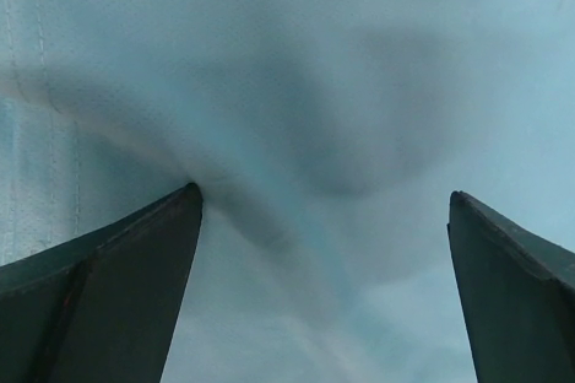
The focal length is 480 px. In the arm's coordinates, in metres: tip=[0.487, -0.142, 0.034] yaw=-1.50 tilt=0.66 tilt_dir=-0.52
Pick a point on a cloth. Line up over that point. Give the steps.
Cloth: pixel (338, 36)
Where the gripper would land: (304, 178)
Offset right in the picture ≈ 0.011 m
Offset up in the picture ≈ 0.047 m
Picture right, in the arm's axes = (cos(yaw), sin(yaw)) = (cos(-1.50), sin(-1.50)) = (0.071, -0.997)
Picture up, in the arm's axes = (-sin(yaw), cos(yaw)) = (0.997, 0.071)
Move = offset right × picture right + offset up × picture up = 0.011 × (0.071, -0.997) + 0.047 × (0.997, 0.071) = (0.048, -0.008) m
New position = tip + move = (0.487, -0.142) + (0.048, -0.008) = (0.535, -0.150) m
Length of the move = √(0.048² + (-0.008)²) = 0.049 m
Already lined up (within 0.02 m)? 0.049 ≥ 0.02, so no
